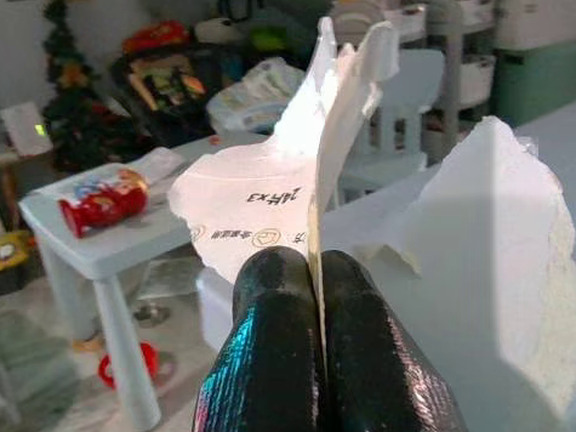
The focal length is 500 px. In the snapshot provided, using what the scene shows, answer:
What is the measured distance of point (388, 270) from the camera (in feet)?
0.388

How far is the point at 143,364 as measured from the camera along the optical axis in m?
1.105

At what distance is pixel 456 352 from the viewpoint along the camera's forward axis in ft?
0.324

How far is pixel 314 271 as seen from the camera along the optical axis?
0.098m

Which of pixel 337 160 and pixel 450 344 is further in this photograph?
pixel 337 160

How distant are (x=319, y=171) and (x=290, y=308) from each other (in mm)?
54

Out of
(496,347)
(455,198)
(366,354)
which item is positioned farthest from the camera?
(455,198)

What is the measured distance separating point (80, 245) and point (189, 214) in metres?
0.938

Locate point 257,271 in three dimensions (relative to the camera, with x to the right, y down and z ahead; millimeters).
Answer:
(-6, 10, 92)

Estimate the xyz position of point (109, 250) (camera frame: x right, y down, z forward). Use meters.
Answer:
(-0.357, 0.069, 0.979)

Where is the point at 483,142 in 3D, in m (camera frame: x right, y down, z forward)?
(0.048, -0.018, 0.124)

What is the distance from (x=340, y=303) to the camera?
8.0 cm

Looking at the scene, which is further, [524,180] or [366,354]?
[524,180]

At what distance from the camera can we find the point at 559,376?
3.62 inches

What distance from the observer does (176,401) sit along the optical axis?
1.229m

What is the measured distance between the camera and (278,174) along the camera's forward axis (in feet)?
0.513

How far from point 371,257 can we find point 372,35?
52 mm

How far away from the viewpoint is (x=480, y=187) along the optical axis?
0.118 m

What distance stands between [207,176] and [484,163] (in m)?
0.092

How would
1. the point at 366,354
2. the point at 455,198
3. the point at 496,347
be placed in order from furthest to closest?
the point at 455,198, the point at 496,347, the point at 366,354

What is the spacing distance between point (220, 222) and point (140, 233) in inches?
36.56
